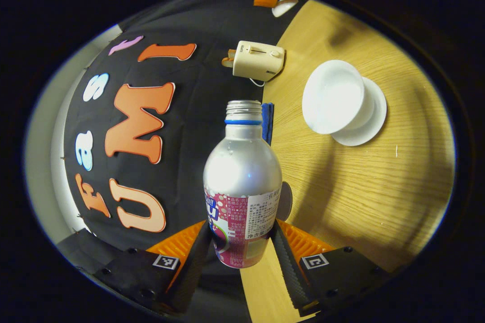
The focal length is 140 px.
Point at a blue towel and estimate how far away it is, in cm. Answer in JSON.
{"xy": [266, 106], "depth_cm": 40.9}
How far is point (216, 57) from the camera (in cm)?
46.0
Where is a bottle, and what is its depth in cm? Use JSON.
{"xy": [243, 172], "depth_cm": 8.8}
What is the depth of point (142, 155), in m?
0.497
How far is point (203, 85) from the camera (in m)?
0.511
